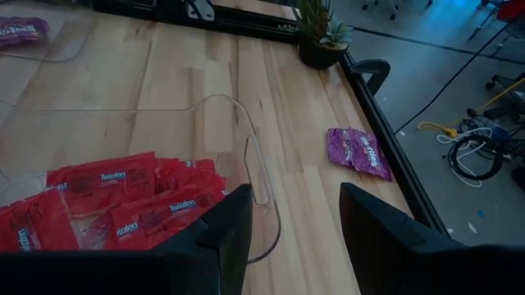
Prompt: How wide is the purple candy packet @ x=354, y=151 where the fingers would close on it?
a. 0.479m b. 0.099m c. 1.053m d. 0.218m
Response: b.

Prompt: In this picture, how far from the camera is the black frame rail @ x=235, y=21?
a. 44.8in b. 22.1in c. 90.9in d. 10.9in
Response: b.

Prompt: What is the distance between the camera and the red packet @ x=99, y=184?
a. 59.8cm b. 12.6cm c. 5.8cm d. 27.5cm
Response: d.

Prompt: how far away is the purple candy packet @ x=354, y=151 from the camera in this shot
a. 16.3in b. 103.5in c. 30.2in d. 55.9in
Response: a.

